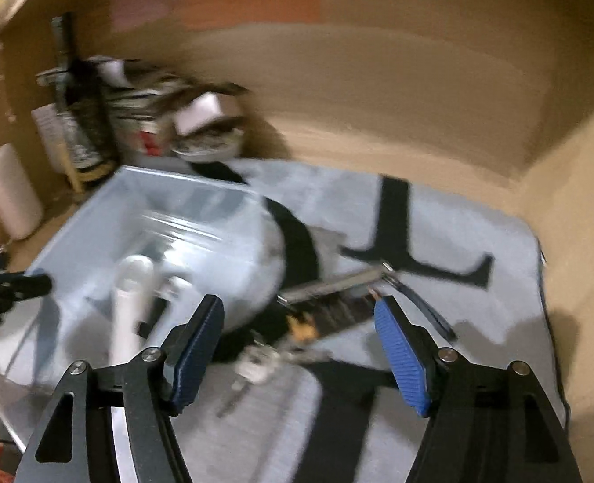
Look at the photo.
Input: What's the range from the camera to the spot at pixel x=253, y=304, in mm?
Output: 223 millimeters
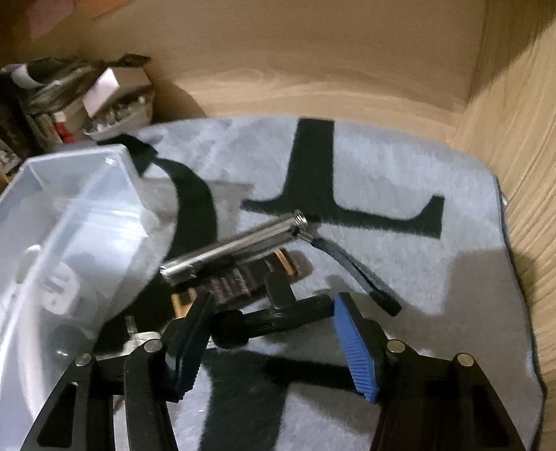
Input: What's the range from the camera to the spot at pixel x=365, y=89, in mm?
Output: 261 millimeters
